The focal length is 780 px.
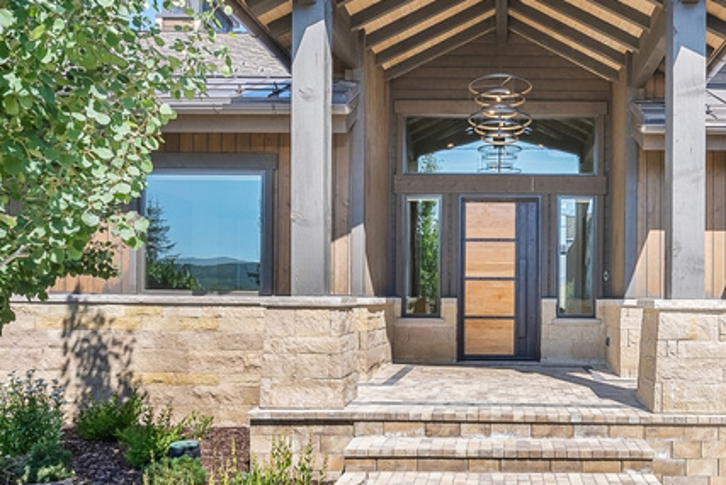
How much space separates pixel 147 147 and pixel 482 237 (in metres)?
7.82

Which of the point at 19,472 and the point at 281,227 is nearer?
the point at 19,472

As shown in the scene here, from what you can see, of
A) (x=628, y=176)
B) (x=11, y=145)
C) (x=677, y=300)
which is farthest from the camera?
(x=628, y=176)

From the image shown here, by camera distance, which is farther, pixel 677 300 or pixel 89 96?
pixel 677 300

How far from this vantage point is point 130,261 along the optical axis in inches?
391

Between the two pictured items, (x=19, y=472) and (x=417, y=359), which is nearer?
(x=19, y=472)

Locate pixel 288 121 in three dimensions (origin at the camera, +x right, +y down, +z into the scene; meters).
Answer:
(-0.79, -1.38, 9.44)

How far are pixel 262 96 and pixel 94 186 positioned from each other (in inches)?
264

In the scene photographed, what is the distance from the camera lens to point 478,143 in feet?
36.0

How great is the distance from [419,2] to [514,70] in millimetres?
2266

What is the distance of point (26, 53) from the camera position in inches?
106

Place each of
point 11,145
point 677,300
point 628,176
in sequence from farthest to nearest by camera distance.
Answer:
point 628,176 → point 677,300 → point 11,145

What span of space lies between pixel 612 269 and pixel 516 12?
355 cm

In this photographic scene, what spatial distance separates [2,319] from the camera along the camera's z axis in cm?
342

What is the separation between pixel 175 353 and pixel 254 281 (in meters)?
1.41

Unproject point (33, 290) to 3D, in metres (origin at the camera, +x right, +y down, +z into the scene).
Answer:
(-1.35, 0.21, 3.54)

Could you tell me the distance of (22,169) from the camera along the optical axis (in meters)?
2.79

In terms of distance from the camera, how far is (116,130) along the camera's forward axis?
3.11 meters

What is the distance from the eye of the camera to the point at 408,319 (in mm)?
10887

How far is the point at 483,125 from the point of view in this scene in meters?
9.59

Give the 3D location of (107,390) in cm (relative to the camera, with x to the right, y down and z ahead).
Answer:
(-267, 163, 887)

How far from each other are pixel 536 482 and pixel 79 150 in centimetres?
412

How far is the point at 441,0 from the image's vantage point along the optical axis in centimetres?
936
